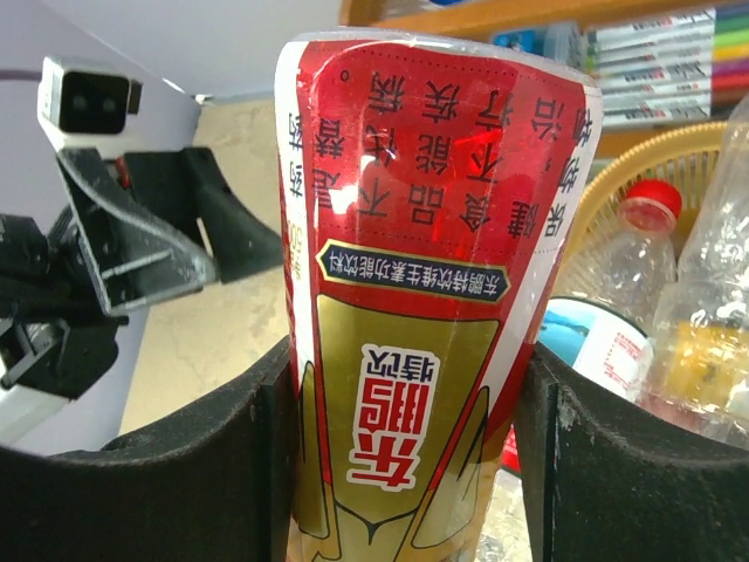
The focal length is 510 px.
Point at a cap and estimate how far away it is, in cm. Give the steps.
Position in the image: (655, 190)
Opposite edges: (632, 186), (681, 204)
Size in pixels = √((681 − 632)² + (204 − 186)²) = 52 px
Real size ≈ 2.9 cm
Depth = focal length × real size ÷ size in pixels = 510 × 2.9 ÷ 52 = 28.4 cm
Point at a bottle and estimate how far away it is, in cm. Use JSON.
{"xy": [593, 328], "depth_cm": 23.6}
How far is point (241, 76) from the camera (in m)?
0.884
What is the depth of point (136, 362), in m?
0.919
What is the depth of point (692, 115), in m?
0.394
